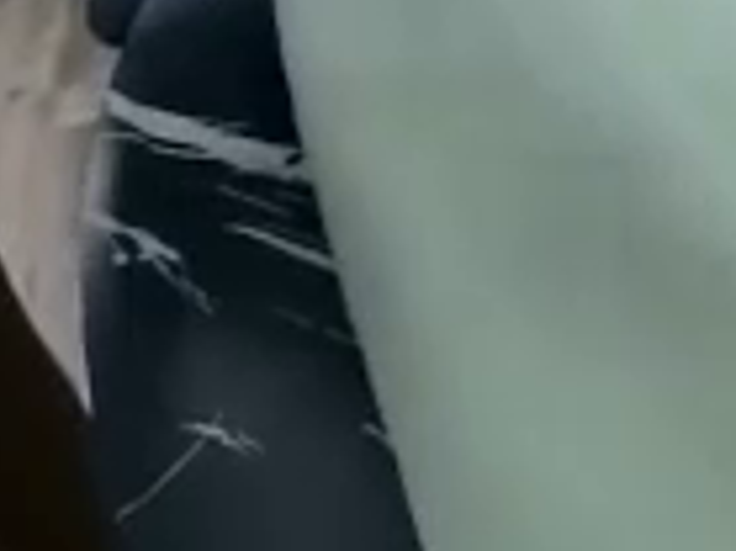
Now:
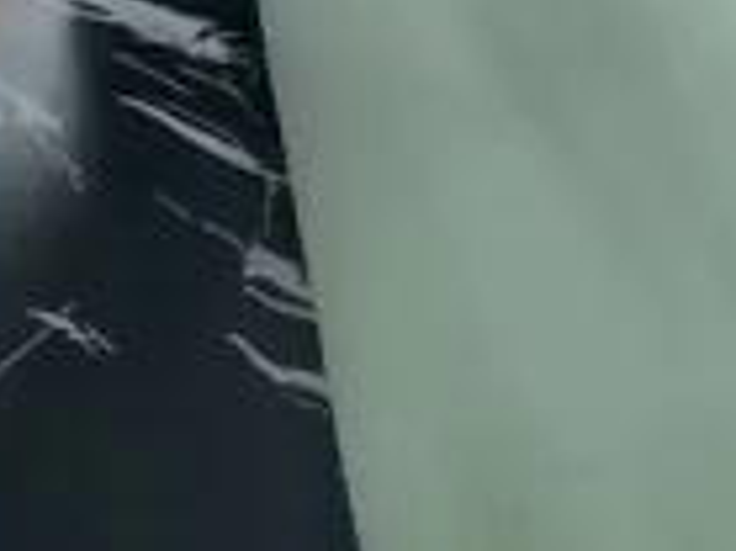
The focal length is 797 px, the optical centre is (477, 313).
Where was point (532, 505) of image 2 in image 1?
[653, 542]
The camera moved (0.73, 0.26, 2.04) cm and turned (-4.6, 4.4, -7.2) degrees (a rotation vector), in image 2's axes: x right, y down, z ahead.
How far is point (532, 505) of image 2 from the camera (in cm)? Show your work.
In image 1: (653, 542)
Lens distortion: small
With the camera's turn undone = (653, 542) rotated by (4.6, -4.4, 7.2) degrees = (562, 488)
Disparity in x = 562 - 532 = 30 px
Pixels from centre = 562 - 477 = 85 px
Depth = (focal length · move right - pixels from centre · move ahead) / disparity = (797 · 0.73 - 85 · 2.04) / 30 = (581.81 - 173.4) / 30 = 408.41 / 30 = 13.6 cm
